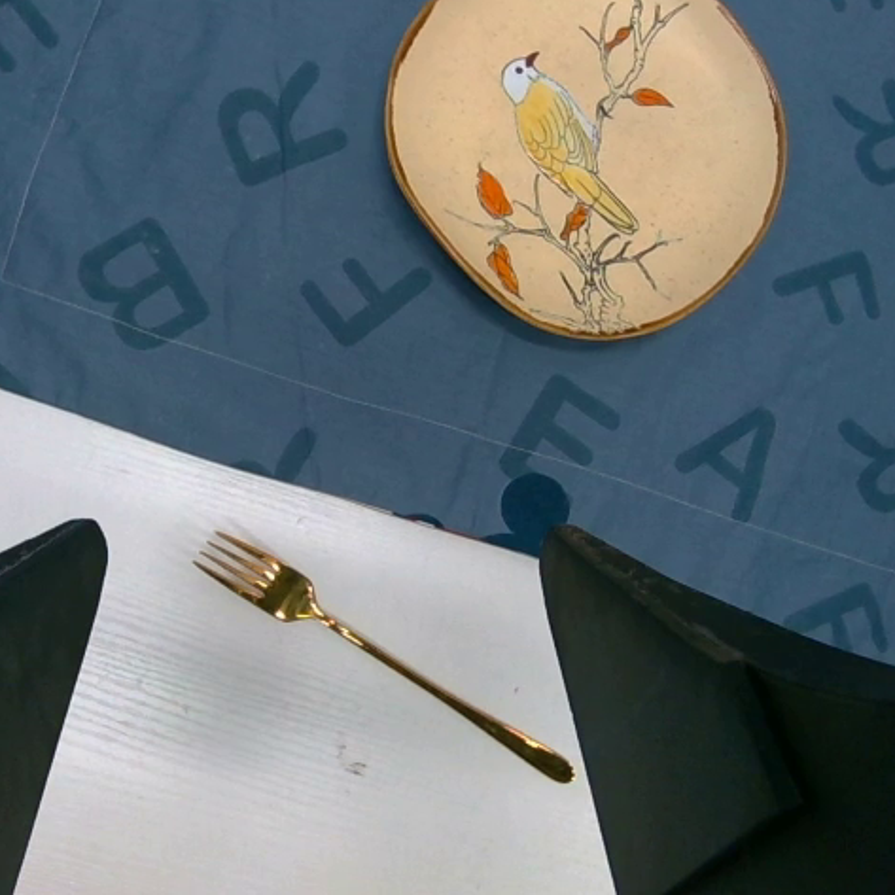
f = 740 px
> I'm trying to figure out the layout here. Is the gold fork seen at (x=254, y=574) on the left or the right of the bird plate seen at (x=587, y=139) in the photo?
Left
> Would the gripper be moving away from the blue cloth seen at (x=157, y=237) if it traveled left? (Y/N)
N
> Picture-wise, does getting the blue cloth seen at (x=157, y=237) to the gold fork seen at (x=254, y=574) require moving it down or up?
Down
